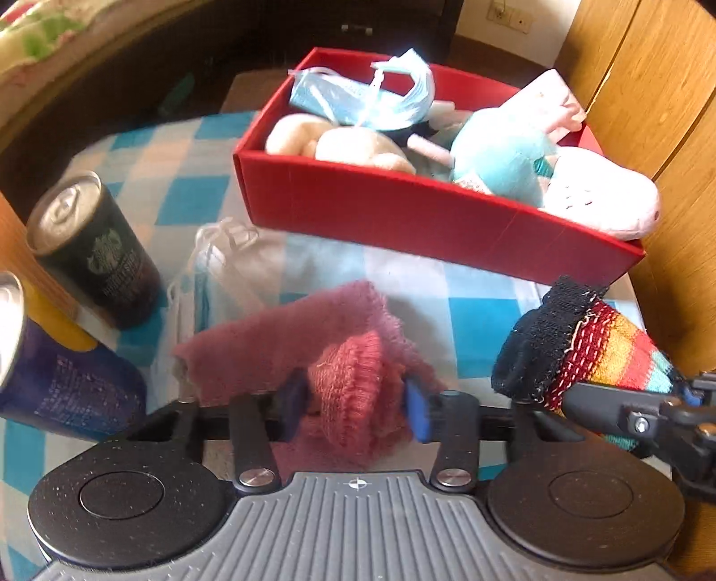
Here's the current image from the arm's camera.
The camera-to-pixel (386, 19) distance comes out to 67 centimetres.
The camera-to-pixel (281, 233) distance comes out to 23 centimetres.
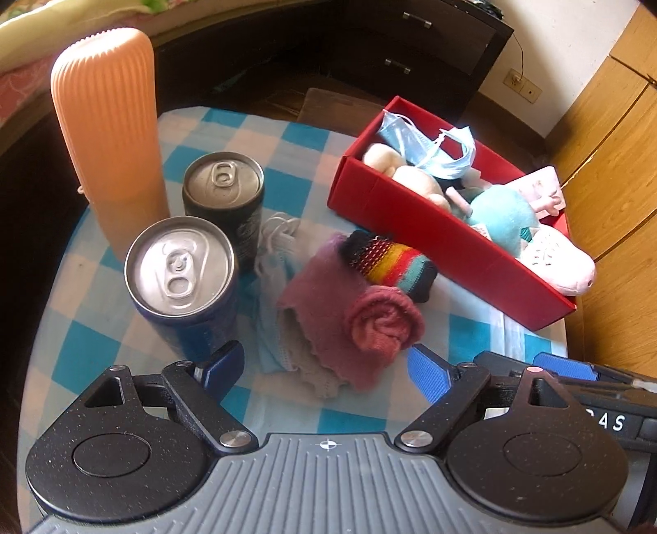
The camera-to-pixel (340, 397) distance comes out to 23 centimetres.
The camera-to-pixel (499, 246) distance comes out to 27 centimetres.
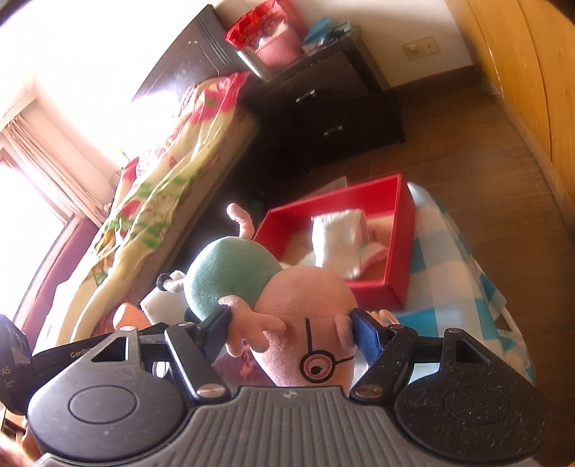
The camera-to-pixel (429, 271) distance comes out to 32 centimetres.
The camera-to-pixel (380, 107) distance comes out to 88 centimetres.
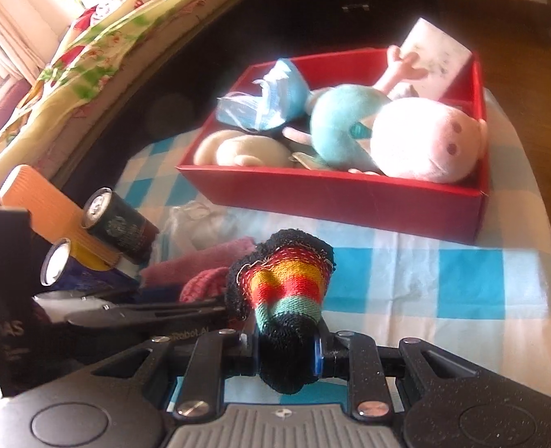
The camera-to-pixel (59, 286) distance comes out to 24 centimetres.
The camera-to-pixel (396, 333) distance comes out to 20 centimetres.
